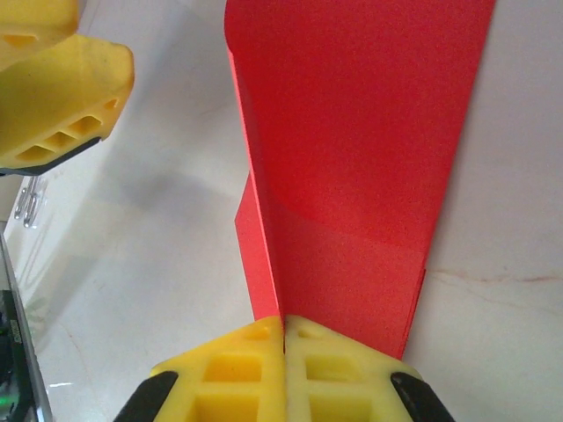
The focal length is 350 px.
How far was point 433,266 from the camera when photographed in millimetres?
104

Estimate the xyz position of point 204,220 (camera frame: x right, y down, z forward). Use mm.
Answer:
(-41, 5, 189)

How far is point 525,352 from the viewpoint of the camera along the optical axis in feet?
0.277

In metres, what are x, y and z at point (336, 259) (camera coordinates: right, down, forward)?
(0.020, 0.018, 0.124)

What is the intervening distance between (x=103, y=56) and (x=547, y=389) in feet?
0.548

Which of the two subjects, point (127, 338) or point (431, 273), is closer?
point (431, 273)

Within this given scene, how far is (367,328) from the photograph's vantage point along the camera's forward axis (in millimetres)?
113

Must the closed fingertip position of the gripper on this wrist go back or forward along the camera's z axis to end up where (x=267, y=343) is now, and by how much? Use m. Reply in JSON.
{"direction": "back", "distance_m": 0.019}

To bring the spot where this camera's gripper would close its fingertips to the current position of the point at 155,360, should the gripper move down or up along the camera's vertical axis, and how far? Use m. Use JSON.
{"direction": "down", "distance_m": 0.048}

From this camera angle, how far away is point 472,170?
10.3cm

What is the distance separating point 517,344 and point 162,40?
316 mm

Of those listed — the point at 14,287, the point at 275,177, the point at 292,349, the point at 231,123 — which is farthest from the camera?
the point at 14,287

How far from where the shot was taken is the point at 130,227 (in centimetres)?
24.8

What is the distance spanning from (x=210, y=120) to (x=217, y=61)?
42 mm

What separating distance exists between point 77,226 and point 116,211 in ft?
0.272

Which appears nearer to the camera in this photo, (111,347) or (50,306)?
(111,347)

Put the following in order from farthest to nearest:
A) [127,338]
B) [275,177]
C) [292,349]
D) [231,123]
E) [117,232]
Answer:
[117,232] > [127,338] > [231,123] > [275,177] > [292,349]

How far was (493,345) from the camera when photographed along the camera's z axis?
89mm

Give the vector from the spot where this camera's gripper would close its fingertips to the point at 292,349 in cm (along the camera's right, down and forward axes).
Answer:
(0.1, -0.5, -2.2)

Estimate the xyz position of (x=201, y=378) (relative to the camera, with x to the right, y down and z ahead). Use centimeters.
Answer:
(-1.4, 3.1, 6.3)

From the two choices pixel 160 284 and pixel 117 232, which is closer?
pixel 160 284

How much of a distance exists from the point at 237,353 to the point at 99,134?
11.2 centimetres

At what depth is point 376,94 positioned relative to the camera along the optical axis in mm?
129

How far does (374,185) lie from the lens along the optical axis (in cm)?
12.2

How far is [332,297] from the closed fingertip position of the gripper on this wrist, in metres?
0.033

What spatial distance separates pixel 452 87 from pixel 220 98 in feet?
0.444

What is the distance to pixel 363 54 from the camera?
134 mm
